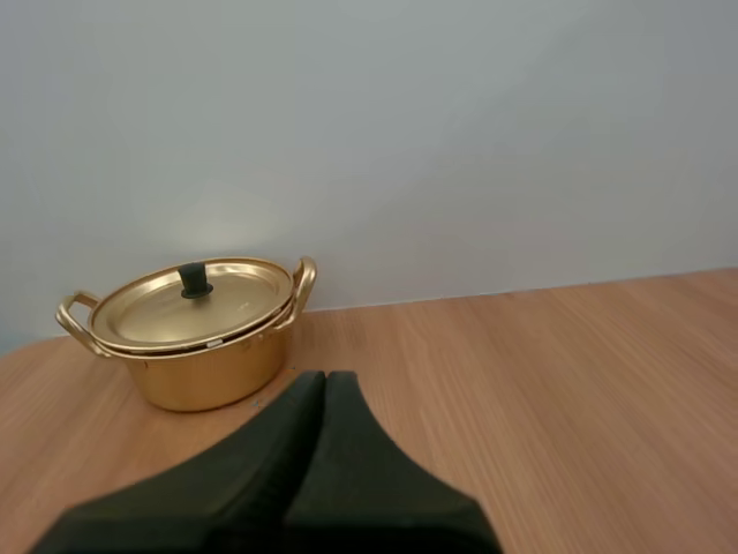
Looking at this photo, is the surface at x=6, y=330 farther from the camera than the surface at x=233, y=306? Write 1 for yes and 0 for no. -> 1
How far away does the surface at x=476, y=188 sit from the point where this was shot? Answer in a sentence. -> It's roughly 18.8 inches from the lens.
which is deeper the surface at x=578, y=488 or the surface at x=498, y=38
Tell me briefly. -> The surface at x=498, y=38.
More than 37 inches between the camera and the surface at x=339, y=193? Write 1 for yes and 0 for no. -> 0
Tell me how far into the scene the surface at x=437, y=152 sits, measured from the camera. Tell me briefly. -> 18.0 inches or so.
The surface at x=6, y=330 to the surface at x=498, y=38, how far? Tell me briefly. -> ~23.7 inches
